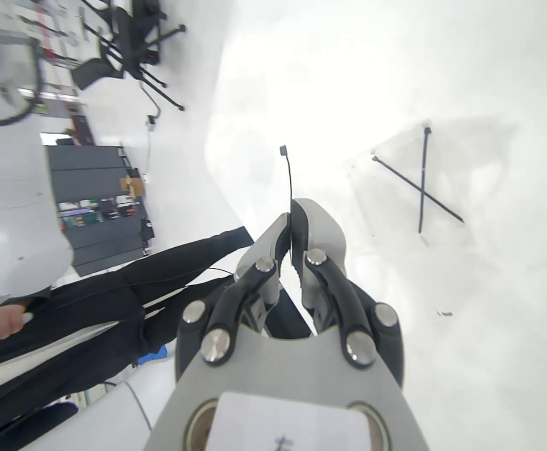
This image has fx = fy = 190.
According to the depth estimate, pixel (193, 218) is 248 cm from the camera.
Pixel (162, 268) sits 76 cm from the camera.
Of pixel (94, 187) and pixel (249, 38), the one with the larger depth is pixel (94, 187).
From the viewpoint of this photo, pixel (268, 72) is 27 cm away.
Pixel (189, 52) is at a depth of 164 cm.
